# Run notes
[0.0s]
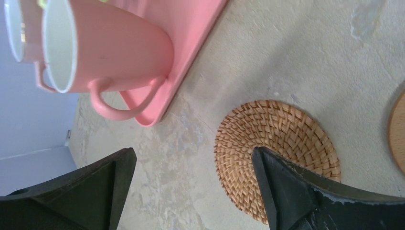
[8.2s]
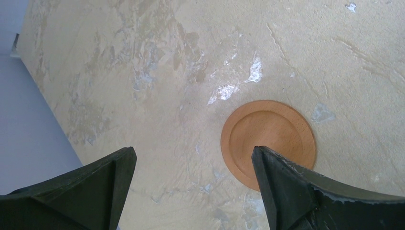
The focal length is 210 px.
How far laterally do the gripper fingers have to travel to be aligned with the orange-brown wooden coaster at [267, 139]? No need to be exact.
Right by 7 cm
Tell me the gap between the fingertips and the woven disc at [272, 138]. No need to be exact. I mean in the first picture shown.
Around 6 cm
